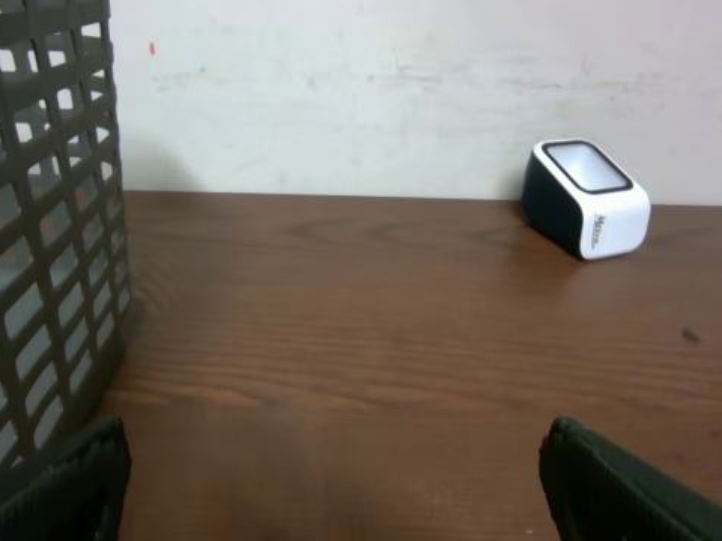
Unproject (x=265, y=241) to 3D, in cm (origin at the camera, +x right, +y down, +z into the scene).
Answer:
(-10.3, -3.1, 51.8)

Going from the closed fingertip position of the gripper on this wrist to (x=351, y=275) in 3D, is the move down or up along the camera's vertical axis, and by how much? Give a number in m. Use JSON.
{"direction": "up", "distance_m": 0.029}

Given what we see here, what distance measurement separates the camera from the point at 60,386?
0.241 m

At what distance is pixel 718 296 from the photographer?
0.469 metres

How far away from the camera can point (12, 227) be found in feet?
0.605

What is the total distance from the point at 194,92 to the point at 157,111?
2.21 inches

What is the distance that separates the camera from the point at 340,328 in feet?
1.300

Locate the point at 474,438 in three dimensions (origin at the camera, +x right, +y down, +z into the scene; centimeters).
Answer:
(7.0, 10.5, 30.9)

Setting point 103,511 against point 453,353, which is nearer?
point 103,511

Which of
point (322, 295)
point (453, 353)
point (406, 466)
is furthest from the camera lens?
point (322, 295)

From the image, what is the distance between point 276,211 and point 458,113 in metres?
0.248

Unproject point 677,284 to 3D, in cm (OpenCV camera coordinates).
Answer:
(30.3, 1.4, 48.4)

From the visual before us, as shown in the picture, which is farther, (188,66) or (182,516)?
(188,66)

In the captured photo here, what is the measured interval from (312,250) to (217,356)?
7.12 inches

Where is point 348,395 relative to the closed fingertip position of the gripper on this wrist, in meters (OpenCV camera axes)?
(-0.003, 0.051, 0.237)

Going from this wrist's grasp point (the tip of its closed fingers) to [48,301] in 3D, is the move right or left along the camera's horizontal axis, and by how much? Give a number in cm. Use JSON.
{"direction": "left", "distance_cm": 13.9}

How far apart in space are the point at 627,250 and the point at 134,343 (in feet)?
1.600

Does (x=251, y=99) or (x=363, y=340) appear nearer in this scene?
(x=363, y=340)

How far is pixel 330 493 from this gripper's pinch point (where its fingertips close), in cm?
19.5

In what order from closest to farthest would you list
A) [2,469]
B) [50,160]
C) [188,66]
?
[2,469], [50,160], [188,66]

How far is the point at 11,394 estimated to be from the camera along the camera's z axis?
193mm

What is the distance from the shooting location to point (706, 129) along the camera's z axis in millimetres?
609

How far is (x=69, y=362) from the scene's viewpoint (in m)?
0.248

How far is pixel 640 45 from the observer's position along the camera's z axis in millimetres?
560

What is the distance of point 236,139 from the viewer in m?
0.606

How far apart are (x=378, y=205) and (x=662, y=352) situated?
13.30 inches

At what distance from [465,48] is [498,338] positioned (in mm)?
345
